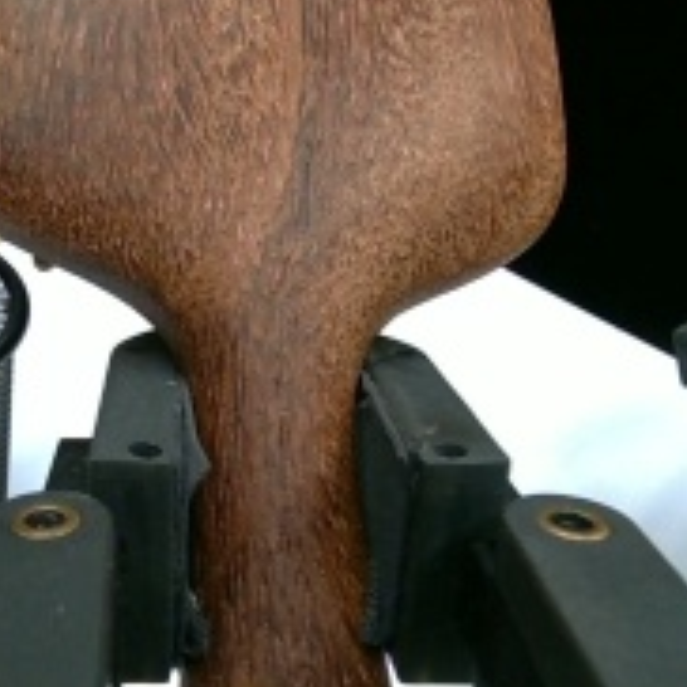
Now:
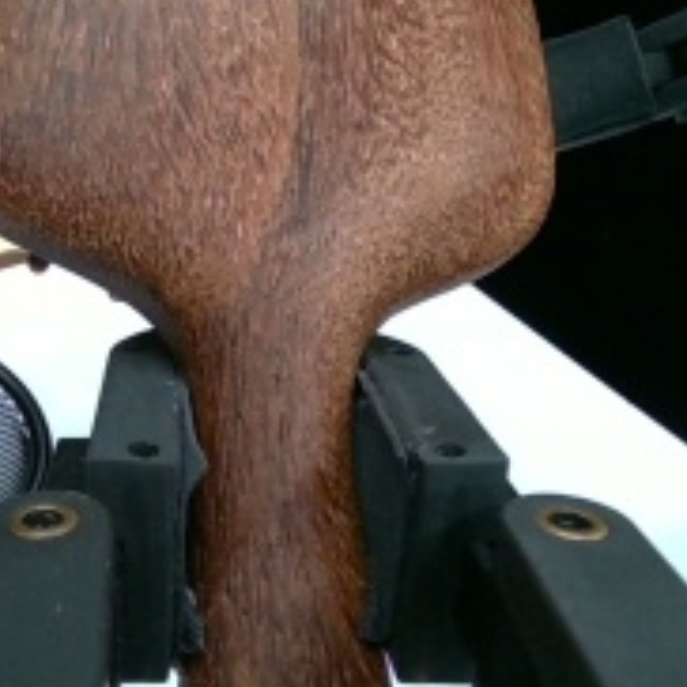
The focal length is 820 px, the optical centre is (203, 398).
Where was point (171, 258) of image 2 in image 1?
moved
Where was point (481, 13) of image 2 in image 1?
moved
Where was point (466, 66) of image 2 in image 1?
moved
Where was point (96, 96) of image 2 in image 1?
moved
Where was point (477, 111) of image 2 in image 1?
moved
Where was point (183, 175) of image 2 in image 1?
moved
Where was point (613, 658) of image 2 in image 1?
on the gripper
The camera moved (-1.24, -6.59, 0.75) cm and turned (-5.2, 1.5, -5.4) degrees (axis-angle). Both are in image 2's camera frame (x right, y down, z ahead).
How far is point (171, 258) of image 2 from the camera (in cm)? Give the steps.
In image 1: it moved, so can't triangulate
Depth ≈ 8.9 cm
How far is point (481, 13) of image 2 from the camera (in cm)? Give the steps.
In image 1: it moved, so can't triangulate
Depth ≈ 9.8 cm
